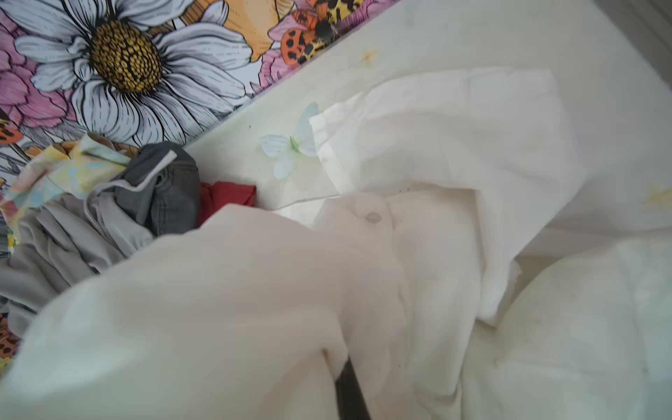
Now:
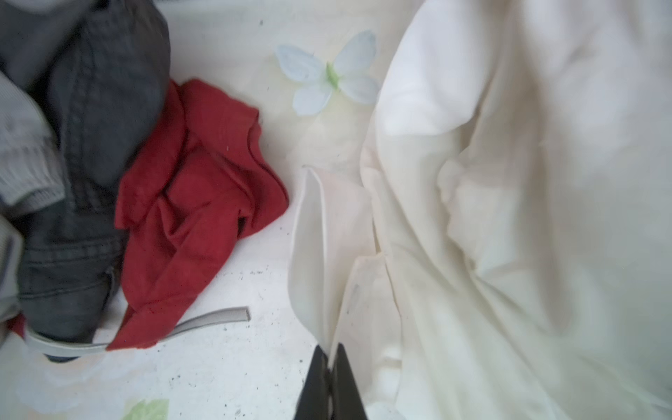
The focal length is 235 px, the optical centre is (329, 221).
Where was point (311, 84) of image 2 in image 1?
[282, 155]
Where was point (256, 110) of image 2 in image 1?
[254, 187]
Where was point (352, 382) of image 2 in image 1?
on the gripper
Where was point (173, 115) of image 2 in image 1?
[207, 209]
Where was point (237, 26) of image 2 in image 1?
[237, 135]
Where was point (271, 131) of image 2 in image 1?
[263, 195]
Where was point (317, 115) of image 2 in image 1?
[288, 175]
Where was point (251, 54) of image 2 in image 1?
[247, 149]
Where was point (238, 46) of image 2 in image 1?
[240, 147]
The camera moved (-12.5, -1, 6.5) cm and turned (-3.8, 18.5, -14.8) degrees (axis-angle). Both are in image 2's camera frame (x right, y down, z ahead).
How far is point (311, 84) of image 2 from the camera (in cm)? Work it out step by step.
In image 1: (282, 155)
Lens distortion: small, but non-square pixels can throw off triangulation
Depth by eye ≈ 23.6 cm
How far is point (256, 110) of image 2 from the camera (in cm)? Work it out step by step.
In image 1: (254, 187)
Lens distortion: small, but non-square pixels can throw off triangulation
Depth by eye ≈ 22.0 cm
